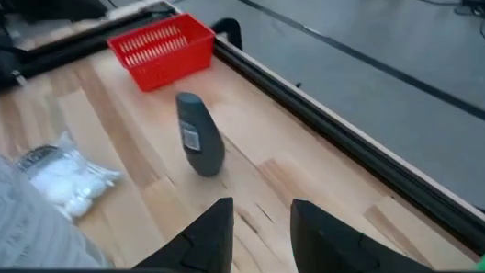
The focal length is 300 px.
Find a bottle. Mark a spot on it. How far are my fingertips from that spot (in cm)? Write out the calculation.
Where the fingertips would meet: pixel (263, 208), depth ~ 10.9 cm
Bottle: pixel (199, 133), depth ~ 30.0 cm
Forward = object depth - fingertip depth = 30.0 - 10.9 = 19.1 cm
Right of the fingertips ~ -4.5 cm
Down from the fingertips ~ -4.2 cm
Straight-line distance = sqrt(forward**2 + right**2 + down**2) = sqrt(19.1**2 + (-4.5)**2 + (-4.2)**2) = 20.1 cm
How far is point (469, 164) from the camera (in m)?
1.366
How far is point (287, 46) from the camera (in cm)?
222.3
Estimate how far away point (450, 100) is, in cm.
166.0
